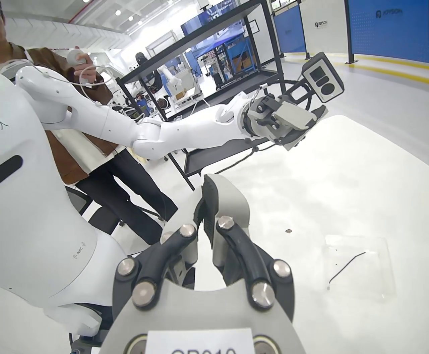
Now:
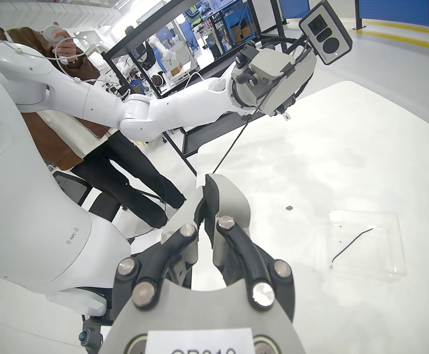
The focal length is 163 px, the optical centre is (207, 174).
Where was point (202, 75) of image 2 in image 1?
[208, 102]
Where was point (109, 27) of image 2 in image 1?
[119, 51]
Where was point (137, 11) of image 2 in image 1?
[146, 39]
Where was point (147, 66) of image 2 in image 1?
[154, 90]
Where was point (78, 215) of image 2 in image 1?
[85, 229]
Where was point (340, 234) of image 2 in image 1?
[335, 257]
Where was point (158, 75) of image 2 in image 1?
[164, 98]
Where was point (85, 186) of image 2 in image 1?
[85, 200]
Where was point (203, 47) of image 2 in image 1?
[206, 75]
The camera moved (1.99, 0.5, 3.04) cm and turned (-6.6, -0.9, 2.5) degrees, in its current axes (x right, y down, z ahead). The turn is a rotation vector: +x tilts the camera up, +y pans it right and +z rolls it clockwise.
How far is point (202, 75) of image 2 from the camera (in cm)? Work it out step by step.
Same point in image 1: (208, 102)
Lens distortion: small
Corrected for the turn = (208, 102) rotated by (6.6, 0.9, -2.5) degrees = (207, 78)
Disparity in x = 207 - 202 = 5 px, too small to triangulate
Estimated depth ≈ 95.7 cm
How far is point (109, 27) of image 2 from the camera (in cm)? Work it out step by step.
Same point in image 1: (119, 51)
Lens distortion: too large to triangulate
Estimated depth ≈ 387.3 cm
